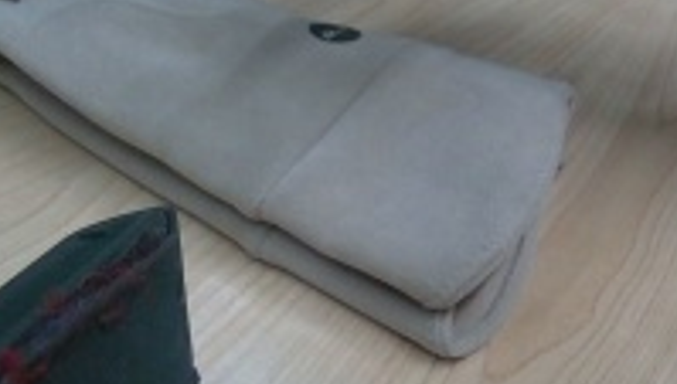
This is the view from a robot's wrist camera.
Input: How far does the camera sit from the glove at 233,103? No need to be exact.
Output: 0.20 metres from the camera.
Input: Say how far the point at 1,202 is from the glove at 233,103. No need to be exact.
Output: The distance is about 0.07 metres.
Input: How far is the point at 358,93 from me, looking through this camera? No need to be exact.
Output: The point at 358,93 sits about 0.20 metres away.
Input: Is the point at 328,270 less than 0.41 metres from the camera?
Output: yes
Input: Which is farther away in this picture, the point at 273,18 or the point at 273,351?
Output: Probably the point at 273,18.
